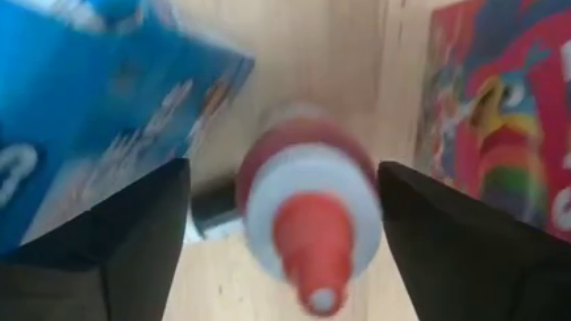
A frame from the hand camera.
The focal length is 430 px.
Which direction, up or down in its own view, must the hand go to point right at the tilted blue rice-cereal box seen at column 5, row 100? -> Go up to aim at the tilted blue rice-cereal box seen at column 5, row 100.
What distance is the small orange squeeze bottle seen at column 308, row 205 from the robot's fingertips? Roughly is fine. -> roughly 29 millimetres
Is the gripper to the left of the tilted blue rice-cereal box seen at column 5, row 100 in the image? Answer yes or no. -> no
